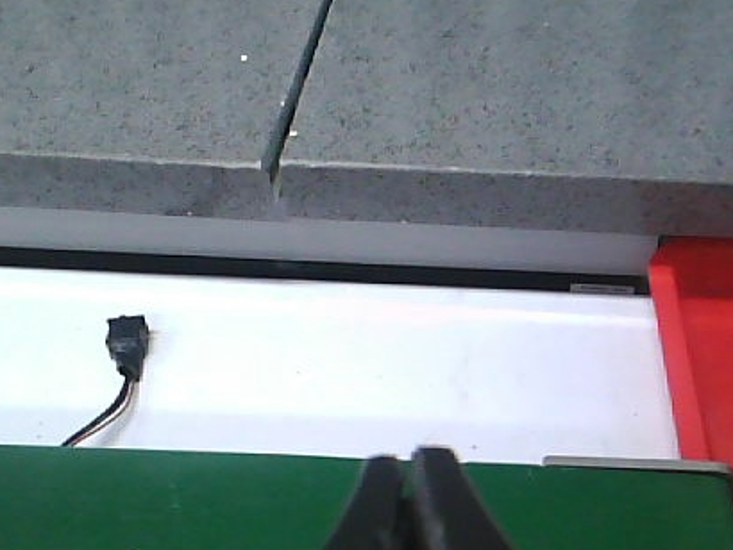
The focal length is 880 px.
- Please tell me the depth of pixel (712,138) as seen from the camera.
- 48.0 cm
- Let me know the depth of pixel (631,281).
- 53.0 cm
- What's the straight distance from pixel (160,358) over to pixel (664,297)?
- 28.7 cm
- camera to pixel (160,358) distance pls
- 50.9 cm
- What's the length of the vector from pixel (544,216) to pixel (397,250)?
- 9.4 cm
